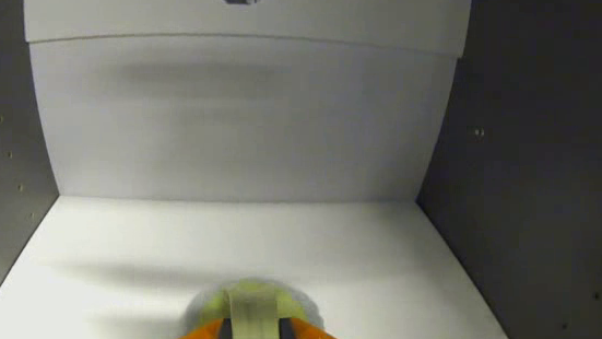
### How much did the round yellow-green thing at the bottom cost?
Can't tell from a photo.

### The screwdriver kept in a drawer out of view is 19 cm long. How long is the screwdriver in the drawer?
The screwdriver is 19 cm long.

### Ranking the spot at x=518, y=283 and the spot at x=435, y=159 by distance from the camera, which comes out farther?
The spot at x=435, y=159.

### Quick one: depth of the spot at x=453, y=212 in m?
Approx. 0.278 m.

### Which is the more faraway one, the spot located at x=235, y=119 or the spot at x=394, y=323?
The spot located at x=235, y=119.

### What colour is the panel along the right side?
Dark grey or black.

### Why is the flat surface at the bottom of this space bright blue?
It isn't blue; it's white.

